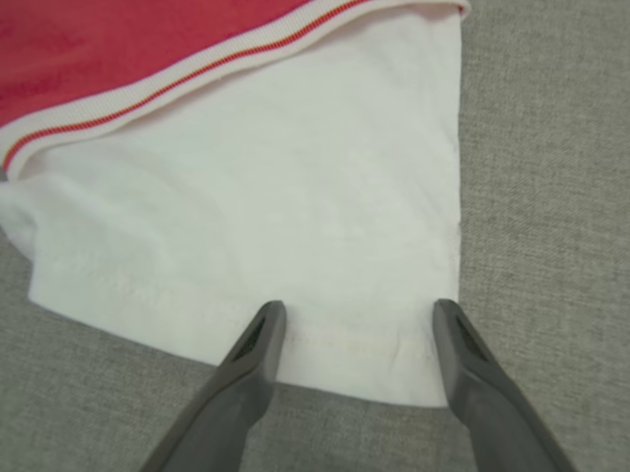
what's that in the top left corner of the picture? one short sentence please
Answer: it's a red piece of fabric with a white ribbed edge that has a red stripe.
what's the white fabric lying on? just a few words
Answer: a grey woven surface
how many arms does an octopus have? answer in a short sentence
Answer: an octopus has eight arms.
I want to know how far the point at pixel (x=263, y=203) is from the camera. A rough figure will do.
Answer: 12 centimeters
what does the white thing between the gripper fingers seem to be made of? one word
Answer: fabric
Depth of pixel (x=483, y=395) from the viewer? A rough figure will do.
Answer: 7 centimeters
